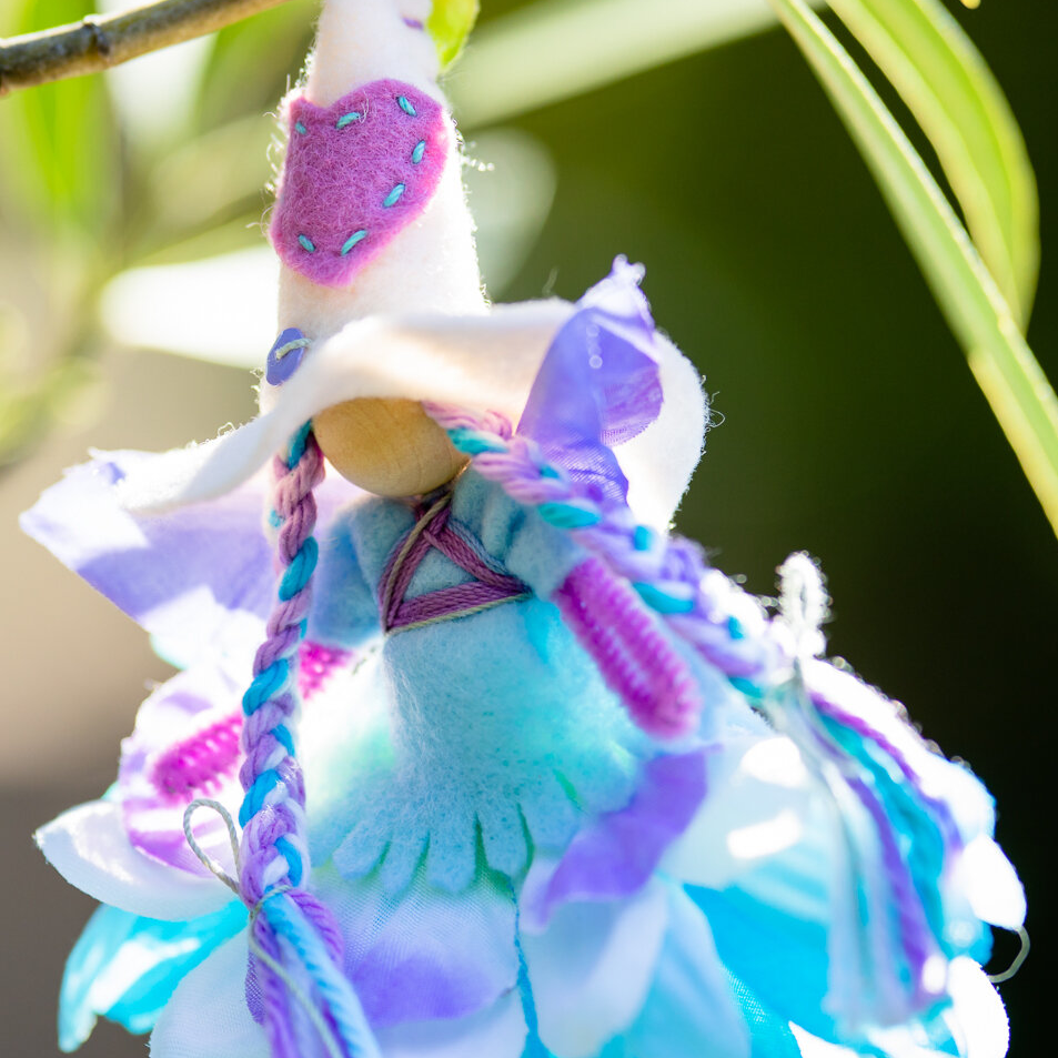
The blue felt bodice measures 0.027 m across.
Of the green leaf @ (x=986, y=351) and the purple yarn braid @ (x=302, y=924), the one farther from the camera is the green leaf.
